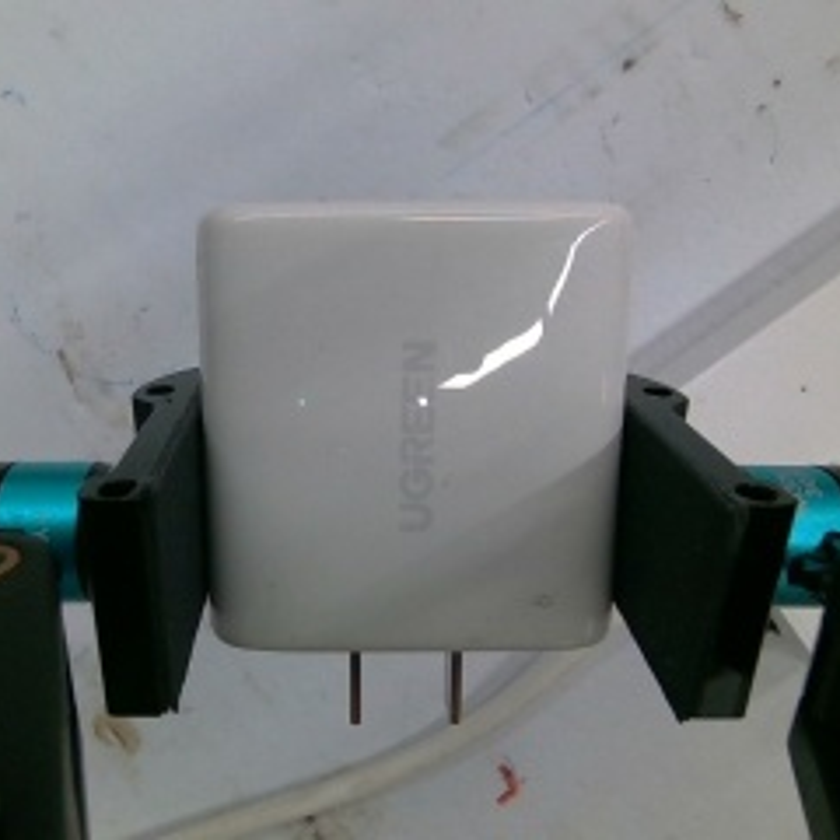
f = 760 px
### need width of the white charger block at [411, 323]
It measures about 50 millimeters.

